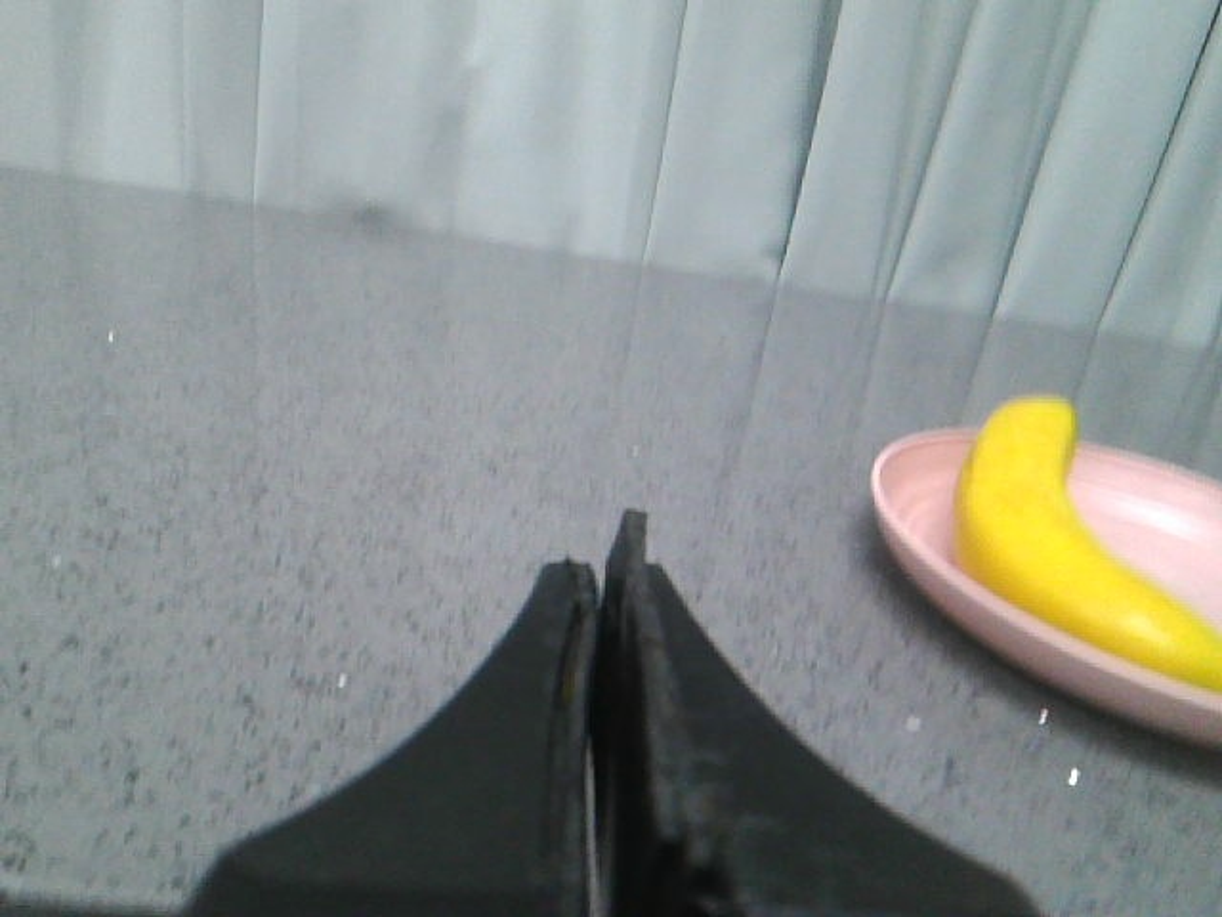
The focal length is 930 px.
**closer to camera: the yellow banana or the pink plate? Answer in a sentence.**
Of the yellow banana and the pink plate, the camera is closer to the yellow banana.

